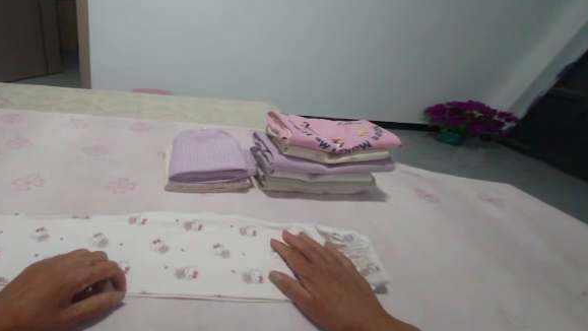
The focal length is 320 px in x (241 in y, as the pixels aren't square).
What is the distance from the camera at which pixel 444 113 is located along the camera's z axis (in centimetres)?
252.7

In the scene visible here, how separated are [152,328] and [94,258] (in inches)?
4.25

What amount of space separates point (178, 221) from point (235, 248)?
93 millimetres

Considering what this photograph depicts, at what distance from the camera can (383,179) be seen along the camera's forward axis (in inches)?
30.52

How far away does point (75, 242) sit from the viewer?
1.185 ft

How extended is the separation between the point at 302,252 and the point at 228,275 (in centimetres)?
10.5

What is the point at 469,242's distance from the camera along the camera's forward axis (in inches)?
24.23

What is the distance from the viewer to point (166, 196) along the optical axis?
0.51 m

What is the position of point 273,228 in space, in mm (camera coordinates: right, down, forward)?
(-33, 124, 499)

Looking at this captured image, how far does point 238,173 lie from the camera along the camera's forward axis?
53.7 centimetres

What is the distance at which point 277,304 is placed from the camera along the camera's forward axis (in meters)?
0.39

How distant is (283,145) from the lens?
21.05 inches

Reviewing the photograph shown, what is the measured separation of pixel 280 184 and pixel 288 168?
4.8 centimetres

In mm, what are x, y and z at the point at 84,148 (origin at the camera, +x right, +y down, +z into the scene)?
(-412, -40, 551)

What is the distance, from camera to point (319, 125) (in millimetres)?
605

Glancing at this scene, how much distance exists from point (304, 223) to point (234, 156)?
0.588ft

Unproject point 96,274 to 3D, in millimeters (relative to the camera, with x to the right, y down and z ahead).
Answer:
(-193, 145, 289)
